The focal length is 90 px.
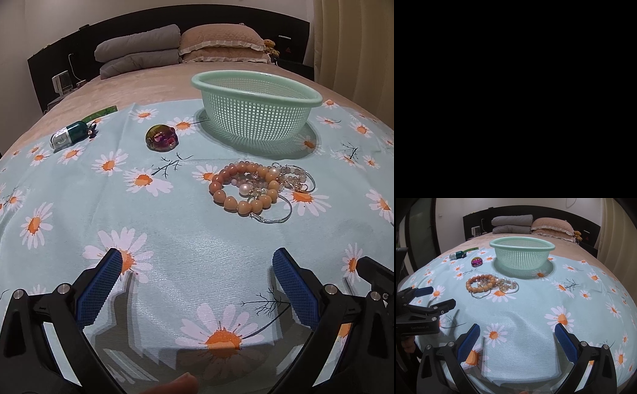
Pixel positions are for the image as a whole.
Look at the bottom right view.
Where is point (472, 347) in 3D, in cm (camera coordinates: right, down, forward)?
(-4.7, 5.3, 8.2)

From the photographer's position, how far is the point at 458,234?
1433mm

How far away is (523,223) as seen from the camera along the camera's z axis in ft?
3.318

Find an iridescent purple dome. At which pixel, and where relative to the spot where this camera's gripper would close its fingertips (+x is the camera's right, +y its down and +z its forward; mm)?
(477, 261), offset (-136, -163, 155)

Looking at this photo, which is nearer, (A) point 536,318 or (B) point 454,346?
(B) point 454,346

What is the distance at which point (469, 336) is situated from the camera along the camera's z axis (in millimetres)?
79

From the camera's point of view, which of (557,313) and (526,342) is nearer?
(526,342)

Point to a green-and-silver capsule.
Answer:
(458, 255)

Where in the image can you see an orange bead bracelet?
[479,285]

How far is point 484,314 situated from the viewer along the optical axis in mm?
149

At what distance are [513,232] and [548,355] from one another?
4.852ft

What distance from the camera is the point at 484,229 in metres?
1.467

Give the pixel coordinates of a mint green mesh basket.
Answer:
(521, 254)

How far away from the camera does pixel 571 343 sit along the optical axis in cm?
6.7

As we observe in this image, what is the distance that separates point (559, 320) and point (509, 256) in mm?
183

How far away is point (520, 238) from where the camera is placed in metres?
0.324

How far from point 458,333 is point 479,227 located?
196.7cm

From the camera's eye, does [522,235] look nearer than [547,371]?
No

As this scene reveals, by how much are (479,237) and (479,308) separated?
3.691 ft

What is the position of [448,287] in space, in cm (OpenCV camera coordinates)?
(-18.5, -3.2, 20.4)

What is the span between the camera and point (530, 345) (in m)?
0.113
